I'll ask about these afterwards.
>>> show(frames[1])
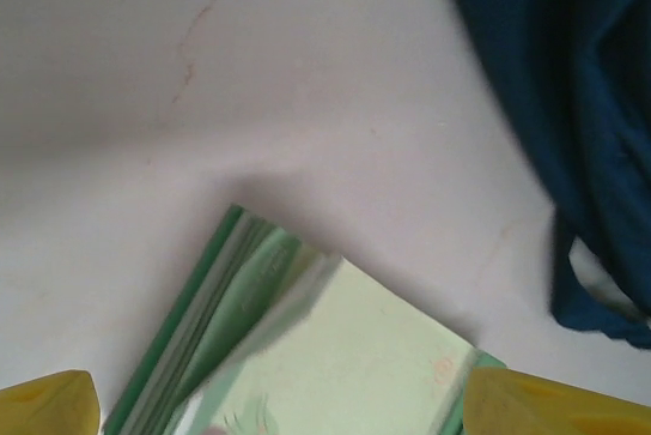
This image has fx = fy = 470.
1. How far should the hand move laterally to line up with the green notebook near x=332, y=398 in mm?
right 20 mm
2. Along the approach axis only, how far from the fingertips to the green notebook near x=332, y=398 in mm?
approximately 57 mm
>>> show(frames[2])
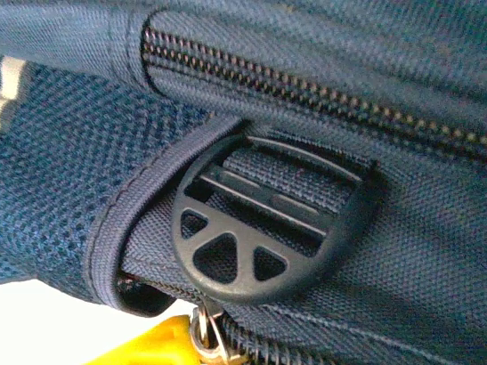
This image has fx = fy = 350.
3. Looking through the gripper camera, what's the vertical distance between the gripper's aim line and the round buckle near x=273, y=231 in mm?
up 40 mm
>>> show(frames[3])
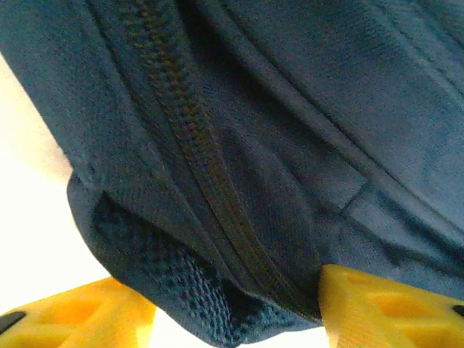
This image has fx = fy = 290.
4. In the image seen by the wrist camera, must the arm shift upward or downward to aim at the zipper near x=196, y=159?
up
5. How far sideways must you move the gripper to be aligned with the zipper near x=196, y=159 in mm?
left 11 mm
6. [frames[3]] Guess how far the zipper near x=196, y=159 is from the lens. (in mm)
approximately 73 mm
